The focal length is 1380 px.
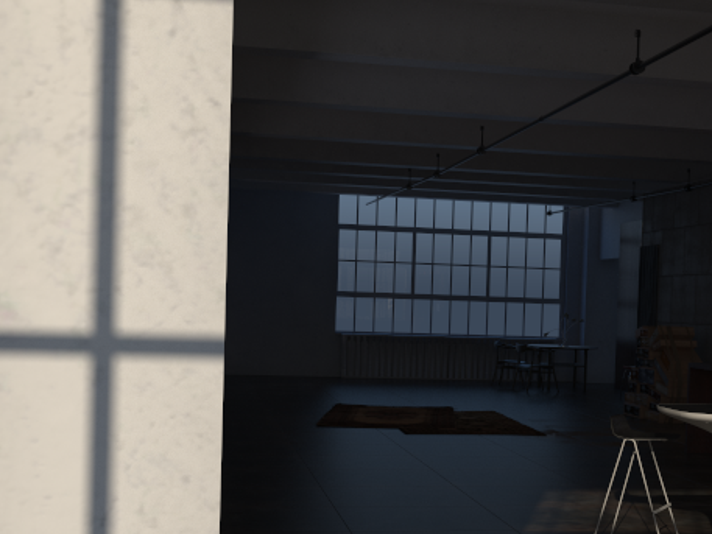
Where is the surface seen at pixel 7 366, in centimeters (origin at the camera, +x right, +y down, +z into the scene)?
(-58, 17, 242)

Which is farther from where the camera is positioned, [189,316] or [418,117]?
[418,117]

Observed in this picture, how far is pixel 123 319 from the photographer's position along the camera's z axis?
244 centimetres

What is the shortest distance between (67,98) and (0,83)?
0.11 meters

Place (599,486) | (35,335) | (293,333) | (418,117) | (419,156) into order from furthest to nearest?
1. (293,333)
2. (419,156)
3. (418,117)
4. (599,486)
5. (35,335)

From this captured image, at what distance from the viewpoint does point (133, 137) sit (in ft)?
8.04

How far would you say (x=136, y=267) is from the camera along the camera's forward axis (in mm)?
2449

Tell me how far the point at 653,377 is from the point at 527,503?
28.1ft

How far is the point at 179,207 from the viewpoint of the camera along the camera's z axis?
96.8 inches

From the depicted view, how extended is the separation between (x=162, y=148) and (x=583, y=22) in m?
9.49

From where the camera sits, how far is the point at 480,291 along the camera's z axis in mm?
27727

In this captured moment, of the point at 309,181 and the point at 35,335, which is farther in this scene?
the point at 309,181

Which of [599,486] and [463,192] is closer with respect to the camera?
[599,486]

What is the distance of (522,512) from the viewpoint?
32.3 feet

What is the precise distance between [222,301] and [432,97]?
1199 cm

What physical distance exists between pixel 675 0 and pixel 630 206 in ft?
56.3

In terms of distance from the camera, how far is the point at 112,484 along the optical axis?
95.8 inches

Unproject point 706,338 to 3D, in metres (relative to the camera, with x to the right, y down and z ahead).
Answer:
(4.79, 0.97, 18.51)

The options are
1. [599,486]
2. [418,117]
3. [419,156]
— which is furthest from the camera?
[419,156]

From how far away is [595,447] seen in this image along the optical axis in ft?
47.9

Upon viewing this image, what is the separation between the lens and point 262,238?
27140 millimetres

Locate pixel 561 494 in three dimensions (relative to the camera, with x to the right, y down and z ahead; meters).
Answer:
(1.64, 1.82, 10.86)

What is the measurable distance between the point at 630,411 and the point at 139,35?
56.8 feet
